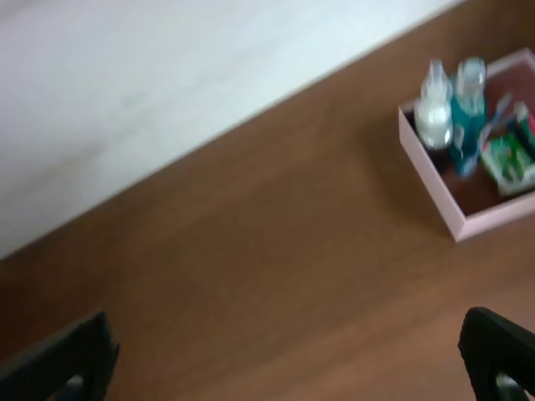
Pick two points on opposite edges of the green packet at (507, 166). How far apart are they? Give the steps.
True size ≈ 5.9 cm
Opposite edges: (491, 176), (528, 155)
Size in pixels = sqrt((528 - 491)^2 + (176 - 155)^2) = 43 px
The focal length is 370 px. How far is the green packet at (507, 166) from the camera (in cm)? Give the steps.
Distance from the camera = focal length * true size / size in pixels = 370 * 5.9 / 43 = 50.8 cm
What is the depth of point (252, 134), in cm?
71.4
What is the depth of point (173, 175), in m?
0.735
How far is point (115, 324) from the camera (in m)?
0.646
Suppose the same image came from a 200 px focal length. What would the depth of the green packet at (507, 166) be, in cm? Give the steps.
Distance from the camera = focal length * true size / size in pixels = 200 * 5.9 / 43 = 27.4 cm
